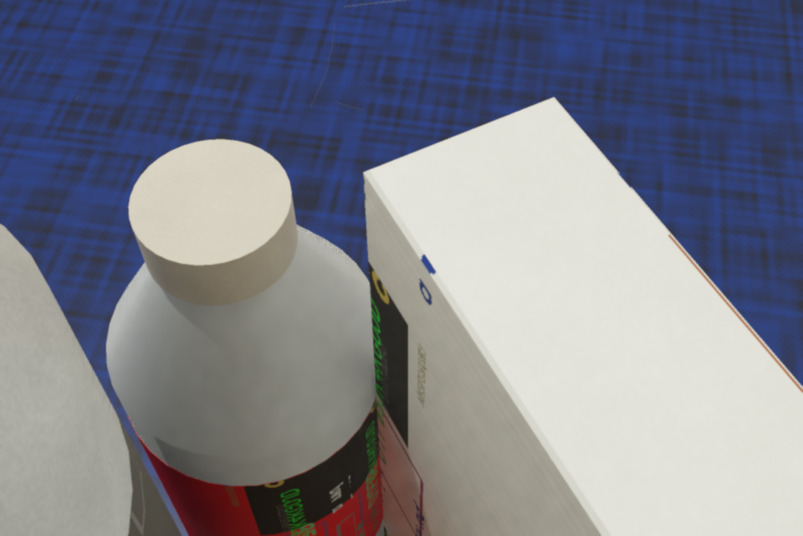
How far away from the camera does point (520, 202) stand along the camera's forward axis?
156 mm

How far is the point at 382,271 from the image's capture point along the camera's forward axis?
0.574 ft

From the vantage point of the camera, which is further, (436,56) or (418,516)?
(436,56)

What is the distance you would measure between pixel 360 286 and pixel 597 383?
0.293ft

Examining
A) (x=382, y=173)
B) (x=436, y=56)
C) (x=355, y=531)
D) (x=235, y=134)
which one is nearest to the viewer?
(x=382, y=173)

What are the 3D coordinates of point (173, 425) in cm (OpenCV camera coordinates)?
(-4.7, 3.2, 20.0)

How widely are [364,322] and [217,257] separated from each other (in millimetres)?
48

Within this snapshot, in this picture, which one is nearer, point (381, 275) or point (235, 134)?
point (381, 275)

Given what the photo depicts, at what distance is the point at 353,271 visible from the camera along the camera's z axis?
0.220 m

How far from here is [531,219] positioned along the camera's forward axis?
154mm

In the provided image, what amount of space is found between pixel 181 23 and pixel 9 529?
0.359 meters

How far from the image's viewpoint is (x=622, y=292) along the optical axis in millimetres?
146

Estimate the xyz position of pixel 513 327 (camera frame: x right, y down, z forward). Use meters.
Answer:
(0.016, 0.009, 0.143)

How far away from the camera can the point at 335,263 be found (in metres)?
0.212

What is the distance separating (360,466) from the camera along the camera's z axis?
23.6 cm

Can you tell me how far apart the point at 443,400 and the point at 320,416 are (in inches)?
1.61

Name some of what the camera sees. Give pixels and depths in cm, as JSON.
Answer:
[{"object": "bottle", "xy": [247, 353], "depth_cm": 19.1}]

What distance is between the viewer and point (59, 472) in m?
0.117
